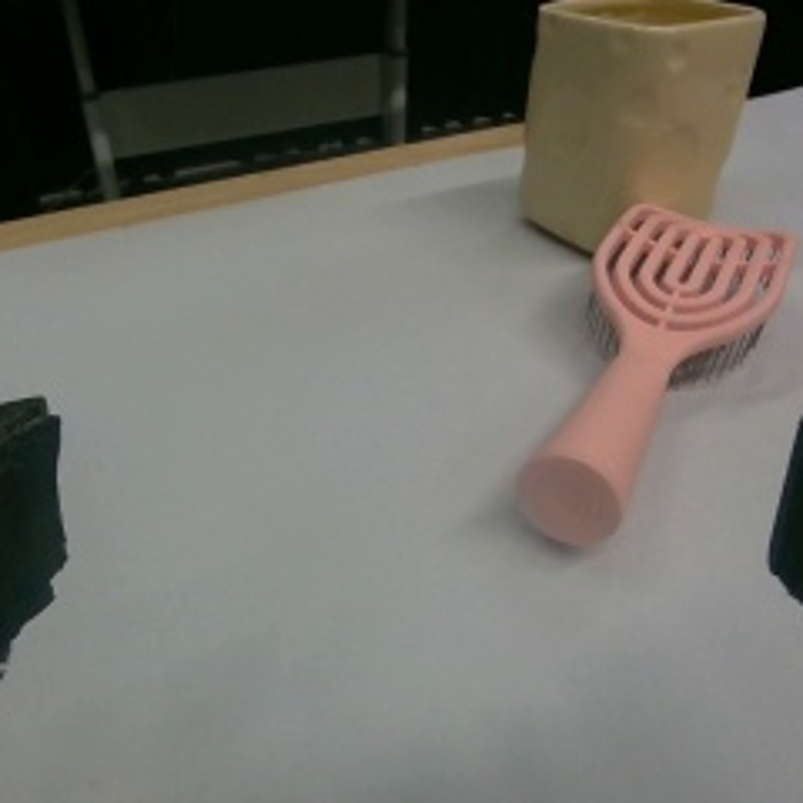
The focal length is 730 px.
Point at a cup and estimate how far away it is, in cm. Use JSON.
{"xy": [640, 68], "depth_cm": 31.5}
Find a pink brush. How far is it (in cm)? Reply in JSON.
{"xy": [690, 276], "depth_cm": 29.6}
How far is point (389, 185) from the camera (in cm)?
47.2
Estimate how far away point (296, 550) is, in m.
0.225
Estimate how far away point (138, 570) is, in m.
0.220
